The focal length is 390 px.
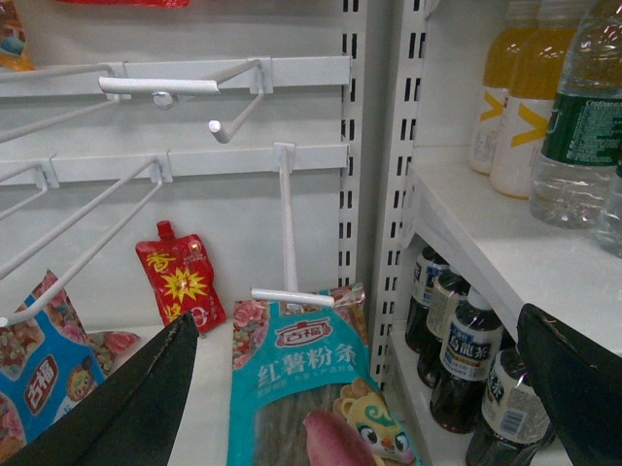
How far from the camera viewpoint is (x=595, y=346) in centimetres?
8.1

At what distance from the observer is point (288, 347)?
50.4cm

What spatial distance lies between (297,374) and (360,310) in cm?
15.6

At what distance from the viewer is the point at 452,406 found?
0.486 m

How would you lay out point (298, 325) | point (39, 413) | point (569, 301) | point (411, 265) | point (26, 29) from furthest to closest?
point (411, 265) > point (298, 325) > point (26, 29) > point (39, 413) > point (569, 301)

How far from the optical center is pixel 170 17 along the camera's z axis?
397 mm

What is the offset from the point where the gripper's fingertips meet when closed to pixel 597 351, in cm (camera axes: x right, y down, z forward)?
(4.7, 0.0, -2.1)

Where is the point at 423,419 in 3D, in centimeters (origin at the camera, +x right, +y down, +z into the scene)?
(13.6, 23.7, 52.1)

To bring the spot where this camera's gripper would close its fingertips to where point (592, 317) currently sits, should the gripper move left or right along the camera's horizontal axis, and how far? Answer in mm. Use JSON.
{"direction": "right", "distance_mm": 172}

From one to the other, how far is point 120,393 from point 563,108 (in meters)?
0.370

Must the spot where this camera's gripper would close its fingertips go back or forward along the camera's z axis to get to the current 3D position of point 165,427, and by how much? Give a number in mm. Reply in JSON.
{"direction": "back", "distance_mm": 18}

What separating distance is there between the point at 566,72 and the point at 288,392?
40.7 centimetres

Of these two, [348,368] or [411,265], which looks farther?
[411,265]

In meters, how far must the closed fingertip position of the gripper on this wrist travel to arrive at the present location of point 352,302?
0.491

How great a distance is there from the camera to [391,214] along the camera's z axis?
0.562m

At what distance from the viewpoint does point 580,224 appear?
1.150 feet

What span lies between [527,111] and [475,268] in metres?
0.164

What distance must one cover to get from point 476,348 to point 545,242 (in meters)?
0.145

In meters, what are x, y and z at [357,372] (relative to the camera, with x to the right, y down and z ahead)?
(0.042, 0.151, 0.455)

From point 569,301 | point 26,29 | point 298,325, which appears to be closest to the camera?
point 569,301

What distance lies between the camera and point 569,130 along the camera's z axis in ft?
1.049

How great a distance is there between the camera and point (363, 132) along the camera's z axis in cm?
51.7

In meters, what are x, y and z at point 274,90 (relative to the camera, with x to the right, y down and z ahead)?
(-0.054, -0.177, 0.451)

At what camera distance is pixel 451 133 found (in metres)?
0.506

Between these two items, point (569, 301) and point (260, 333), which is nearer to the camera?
point (569, 301)

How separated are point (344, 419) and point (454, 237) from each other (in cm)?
21.8
